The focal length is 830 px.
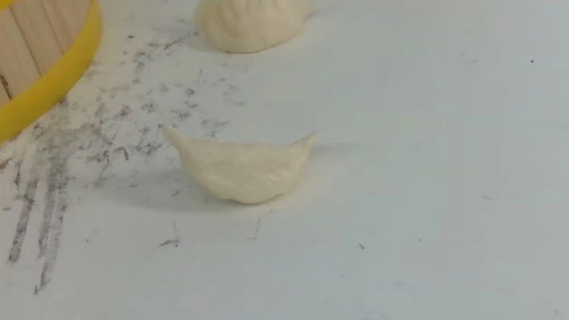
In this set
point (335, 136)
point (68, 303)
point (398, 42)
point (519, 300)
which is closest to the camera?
point (519, 300)

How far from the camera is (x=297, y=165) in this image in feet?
1.07

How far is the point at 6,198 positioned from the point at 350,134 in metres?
0.14

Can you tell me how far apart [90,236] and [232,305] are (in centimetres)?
7.4

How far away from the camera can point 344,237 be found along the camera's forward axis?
30.5cm

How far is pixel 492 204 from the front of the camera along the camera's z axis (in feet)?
0.99

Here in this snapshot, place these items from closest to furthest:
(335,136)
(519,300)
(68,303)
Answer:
1. (519,300)
2. (68,303)
3. (335,136)

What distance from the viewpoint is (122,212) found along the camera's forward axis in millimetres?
342

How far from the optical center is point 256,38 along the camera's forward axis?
0.41 meters

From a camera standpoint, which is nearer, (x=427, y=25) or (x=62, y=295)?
(x=62, y=295)

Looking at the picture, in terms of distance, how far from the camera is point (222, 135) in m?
0.37

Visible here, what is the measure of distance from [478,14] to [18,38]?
0.21 m

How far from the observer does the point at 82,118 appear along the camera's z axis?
1.311 feet

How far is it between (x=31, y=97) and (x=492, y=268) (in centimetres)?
23.0

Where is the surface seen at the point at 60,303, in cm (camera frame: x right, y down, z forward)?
(-7.9, 5.2, 30.9)

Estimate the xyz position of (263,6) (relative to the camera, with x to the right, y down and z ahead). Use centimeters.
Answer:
(-1.0, -7.3, 41.1)

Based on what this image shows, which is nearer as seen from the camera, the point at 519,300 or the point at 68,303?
the point at 519,300

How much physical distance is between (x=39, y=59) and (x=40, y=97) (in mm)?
17

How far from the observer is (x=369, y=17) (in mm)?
420

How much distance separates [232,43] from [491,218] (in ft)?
0.58

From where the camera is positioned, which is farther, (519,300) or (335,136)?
(335,136)

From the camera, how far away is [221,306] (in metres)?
0.29

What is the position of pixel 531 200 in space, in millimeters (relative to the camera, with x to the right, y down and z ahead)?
(91, 15, 299)
